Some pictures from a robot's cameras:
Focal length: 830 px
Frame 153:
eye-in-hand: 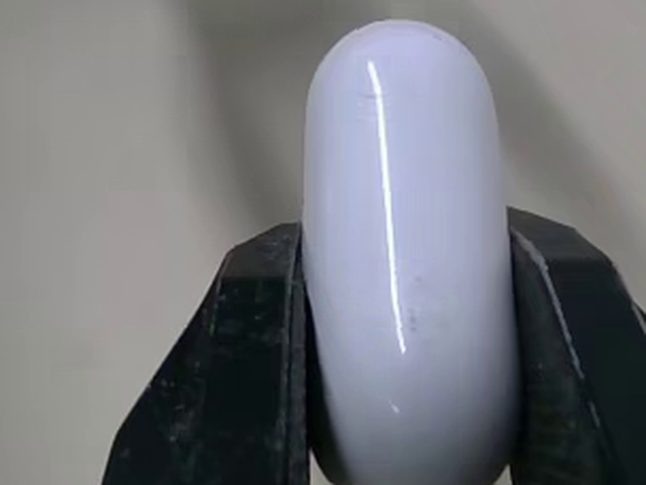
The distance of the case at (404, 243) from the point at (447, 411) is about 0.015 m.
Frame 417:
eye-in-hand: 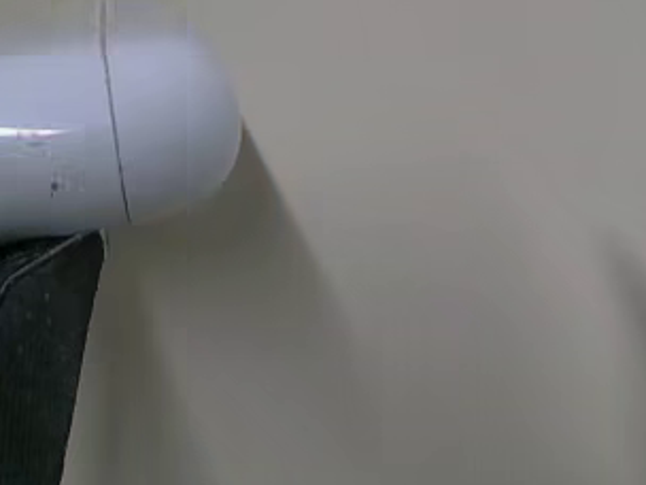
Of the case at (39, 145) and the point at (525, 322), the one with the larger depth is the point at (525, 322).
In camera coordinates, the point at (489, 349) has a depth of 0.120 m.
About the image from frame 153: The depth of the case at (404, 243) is 0.076 m.
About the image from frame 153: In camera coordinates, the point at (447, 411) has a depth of 0.072 m.
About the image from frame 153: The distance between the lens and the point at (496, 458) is 0.074 m.
